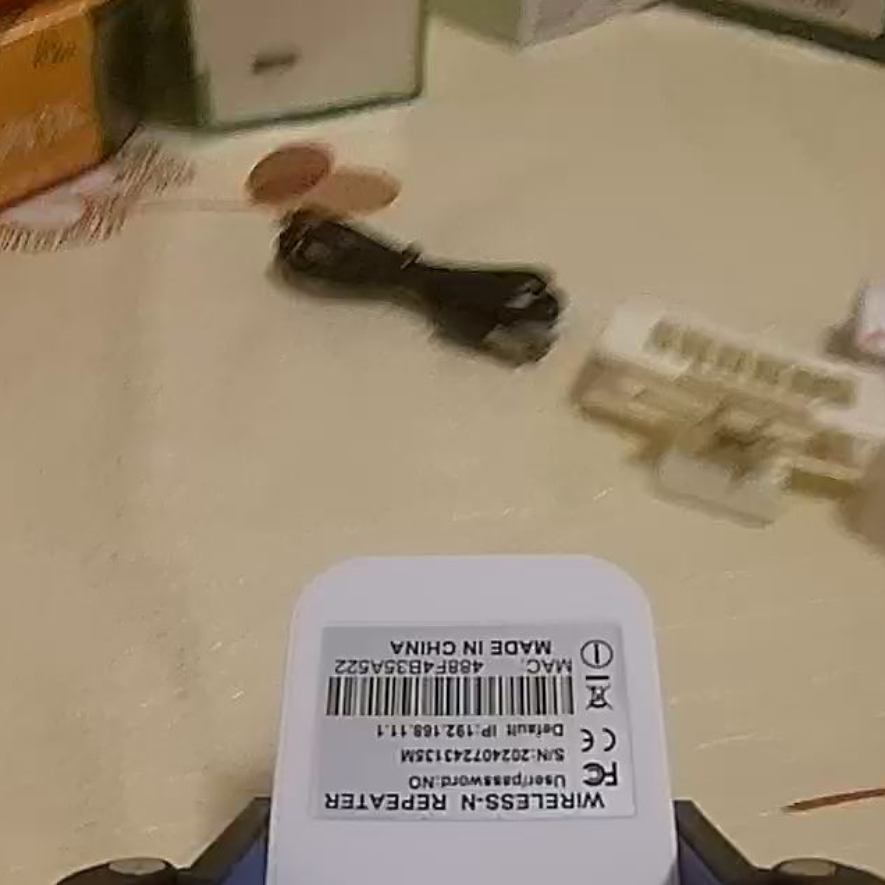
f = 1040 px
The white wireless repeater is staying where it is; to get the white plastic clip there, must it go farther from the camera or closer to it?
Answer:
closer
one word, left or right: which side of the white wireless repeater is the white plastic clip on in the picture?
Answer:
right
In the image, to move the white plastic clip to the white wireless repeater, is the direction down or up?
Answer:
down
